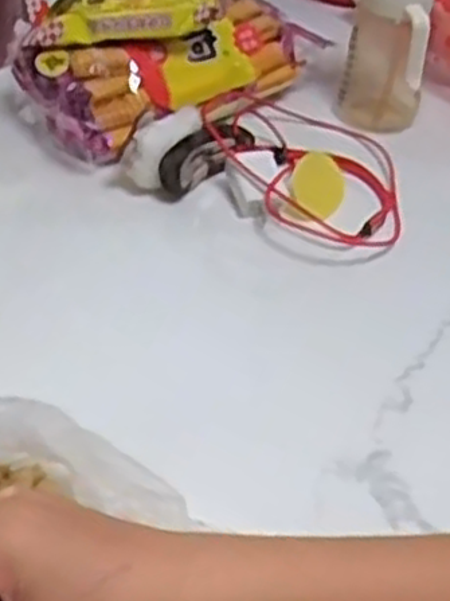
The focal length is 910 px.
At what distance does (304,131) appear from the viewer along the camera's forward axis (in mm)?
809

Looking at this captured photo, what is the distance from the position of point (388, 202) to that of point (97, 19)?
274 millimetres

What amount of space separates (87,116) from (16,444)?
1.179 ft

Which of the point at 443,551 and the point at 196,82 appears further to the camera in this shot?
the point at 196,82

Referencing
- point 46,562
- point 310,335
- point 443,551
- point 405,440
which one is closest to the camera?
point 46,562

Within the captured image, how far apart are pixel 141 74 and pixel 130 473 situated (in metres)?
0.41

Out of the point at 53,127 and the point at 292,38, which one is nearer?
the point at 53,127

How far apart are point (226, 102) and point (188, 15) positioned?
91 mm

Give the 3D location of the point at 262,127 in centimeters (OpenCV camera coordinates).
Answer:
(3.3, -14.9, 77.9)

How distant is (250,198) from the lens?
2.298ft

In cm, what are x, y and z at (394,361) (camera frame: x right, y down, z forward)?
(13.1, 4.7, 69.6)

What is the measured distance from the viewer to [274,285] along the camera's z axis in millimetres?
695

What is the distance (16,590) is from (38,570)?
0.038 ft

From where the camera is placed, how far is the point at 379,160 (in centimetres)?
79.4

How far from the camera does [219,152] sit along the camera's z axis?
28.51 inches

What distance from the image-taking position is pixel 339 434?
73.0cm

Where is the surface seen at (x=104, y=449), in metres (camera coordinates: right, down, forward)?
(-0.059, 0.073, 0.454)

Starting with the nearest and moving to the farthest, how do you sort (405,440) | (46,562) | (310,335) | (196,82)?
(46,562) < (405,440) < (310,335) < (196,82)

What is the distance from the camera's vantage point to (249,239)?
2.277 feet

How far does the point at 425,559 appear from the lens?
0.39 meters

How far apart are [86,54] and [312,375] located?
312mm

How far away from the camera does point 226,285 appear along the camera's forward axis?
709mm

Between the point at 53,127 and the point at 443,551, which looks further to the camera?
the point at 53,127
